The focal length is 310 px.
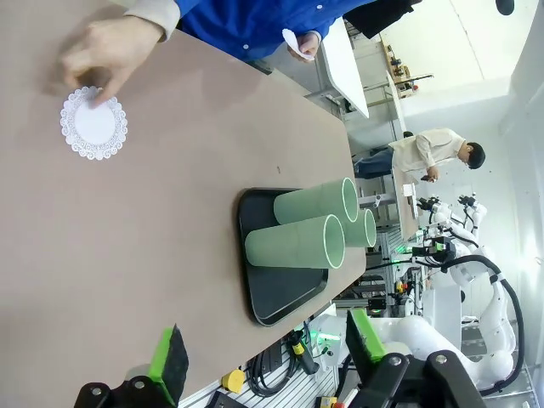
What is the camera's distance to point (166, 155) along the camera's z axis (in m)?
0.414

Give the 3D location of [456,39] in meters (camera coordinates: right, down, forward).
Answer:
(2.966, -2.682, 3.680)

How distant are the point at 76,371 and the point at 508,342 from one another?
3.556ft

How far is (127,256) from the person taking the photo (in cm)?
34.4

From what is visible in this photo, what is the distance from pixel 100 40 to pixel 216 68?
298mm

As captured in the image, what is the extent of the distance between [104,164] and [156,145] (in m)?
0.091

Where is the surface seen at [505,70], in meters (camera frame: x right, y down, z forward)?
(3.525, -2.072, 3.239)

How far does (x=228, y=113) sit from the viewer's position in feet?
1.793

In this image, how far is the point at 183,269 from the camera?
1.362 feet

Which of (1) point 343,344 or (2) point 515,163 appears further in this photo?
(2) point 515,163

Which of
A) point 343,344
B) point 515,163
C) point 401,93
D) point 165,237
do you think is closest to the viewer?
point 165,237

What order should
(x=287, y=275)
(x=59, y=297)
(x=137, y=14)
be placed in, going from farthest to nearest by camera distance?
(x=287, y=275), (x=137, y=14), (x=59, y=297)

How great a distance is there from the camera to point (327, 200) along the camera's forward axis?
558mm

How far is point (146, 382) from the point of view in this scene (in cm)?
8.7

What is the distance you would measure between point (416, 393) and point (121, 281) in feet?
1.105

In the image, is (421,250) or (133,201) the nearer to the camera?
(133,201)

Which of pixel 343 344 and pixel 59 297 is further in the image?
pixel 343 344

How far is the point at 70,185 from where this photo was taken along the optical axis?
11.36 inches

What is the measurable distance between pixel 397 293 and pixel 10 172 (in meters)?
2.437

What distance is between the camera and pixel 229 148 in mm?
536

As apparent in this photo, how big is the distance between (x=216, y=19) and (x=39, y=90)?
461 millimetres

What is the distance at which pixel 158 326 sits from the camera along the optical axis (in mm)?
364

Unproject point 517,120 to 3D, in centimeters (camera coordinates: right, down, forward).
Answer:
(328.2, -117.7, 297.2)
